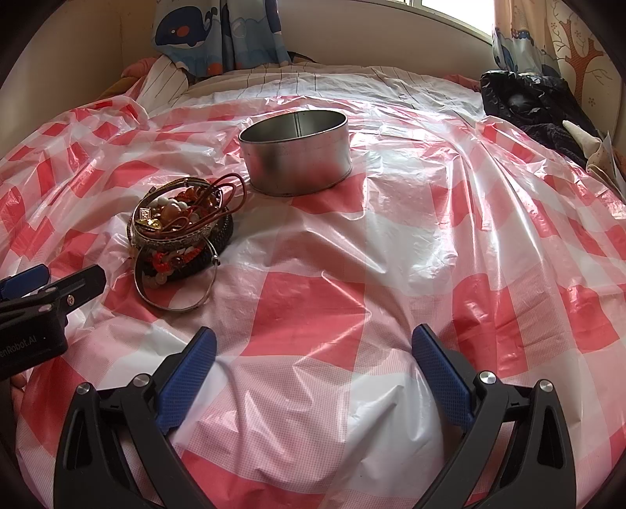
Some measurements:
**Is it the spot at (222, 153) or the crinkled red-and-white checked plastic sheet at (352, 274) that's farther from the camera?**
The spot at (222, 153).

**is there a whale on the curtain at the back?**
yes, there's a dark blue whale printed on it.

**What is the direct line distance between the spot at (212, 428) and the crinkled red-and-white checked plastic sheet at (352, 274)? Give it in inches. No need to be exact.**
Roughly 4 inches.

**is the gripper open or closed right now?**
it's open

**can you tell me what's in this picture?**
a gripper is over a shiny red and white checked plastic sheet with a round metal tin and a pile of bracelets and other jewelry on it, with curtains and a black plastic bag in the background.

